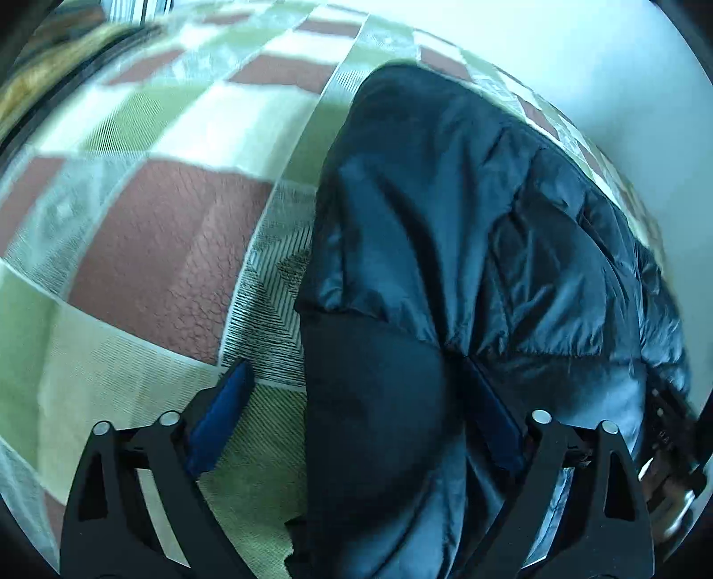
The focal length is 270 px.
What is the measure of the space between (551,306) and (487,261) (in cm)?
4.2

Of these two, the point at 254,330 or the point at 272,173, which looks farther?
the point at 272,173

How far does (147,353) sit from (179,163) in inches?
4.67

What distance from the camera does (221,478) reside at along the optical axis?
0.09m

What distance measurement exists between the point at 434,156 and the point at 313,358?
11.2 centimetres

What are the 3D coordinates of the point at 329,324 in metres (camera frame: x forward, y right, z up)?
(0.104, -0.010, -0.012)

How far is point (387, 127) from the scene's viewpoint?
0.13 m

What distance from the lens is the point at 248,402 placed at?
0.10 meters

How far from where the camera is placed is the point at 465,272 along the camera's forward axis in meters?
0.12

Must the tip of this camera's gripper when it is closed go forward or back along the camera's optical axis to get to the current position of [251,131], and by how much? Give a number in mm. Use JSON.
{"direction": "forward", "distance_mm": 30}

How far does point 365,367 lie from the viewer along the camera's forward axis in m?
0.10

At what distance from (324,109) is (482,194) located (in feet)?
0.49

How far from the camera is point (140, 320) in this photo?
9.9cm

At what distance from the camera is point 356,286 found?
10.5cm

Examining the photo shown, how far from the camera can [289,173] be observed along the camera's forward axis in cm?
15.5

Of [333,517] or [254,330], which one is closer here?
[333,517]

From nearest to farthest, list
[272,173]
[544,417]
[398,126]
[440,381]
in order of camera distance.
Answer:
[544,417] → [440,381] → [398,126] → [272,173]

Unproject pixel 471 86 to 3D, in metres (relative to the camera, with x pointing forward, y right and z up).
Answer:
(0.309, 0.179, 0.318)

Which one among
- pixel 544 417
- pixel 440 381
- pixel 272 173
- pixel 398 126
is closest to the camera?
pixel 544 417

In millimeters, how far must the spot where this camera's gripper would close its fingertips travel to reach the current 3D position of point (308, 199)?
96

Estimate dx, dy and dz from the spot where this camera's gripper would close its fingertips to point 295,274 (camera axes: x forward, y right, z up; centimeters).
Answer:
(0.4, -3.0, 4.3)

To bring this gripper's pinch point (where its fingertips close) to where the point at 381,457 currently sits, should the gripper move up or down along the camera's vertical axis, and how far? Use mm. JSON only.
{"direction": "down", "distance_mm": 21}

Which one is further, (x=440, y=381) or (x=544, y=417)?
(x=440, y=381)

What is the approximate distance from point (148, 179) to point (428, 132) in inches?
6.72

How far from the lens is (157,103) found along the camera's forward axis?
0.15 meters

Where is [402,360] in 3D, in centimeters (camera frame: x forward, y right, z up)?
(10.0, 1.8, -2.6)

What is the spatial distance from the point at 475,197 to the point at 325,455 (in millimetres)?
138
